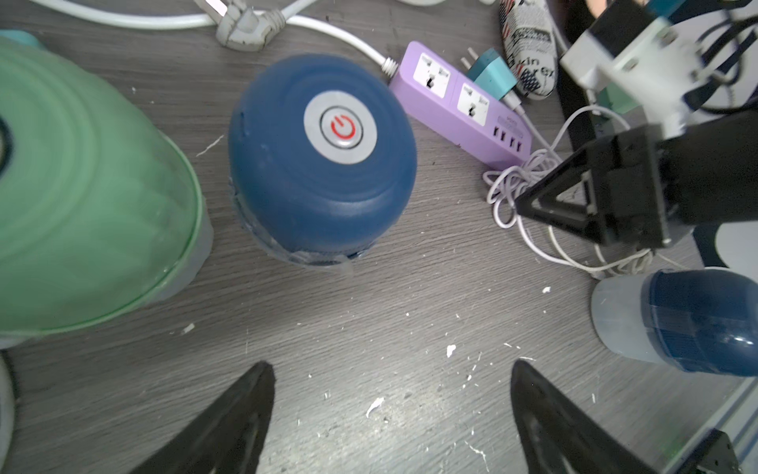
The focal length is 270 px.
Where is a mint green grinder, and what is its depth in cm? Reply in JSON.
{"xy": [106, 231], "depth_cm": 8.2}
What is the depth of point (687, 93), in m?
0.18
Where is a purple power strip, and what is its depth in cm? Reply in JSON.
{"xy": [440, 97], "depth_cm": 24.3}
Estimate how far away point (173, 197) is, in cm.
10.5
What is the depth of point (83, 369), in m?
0.14
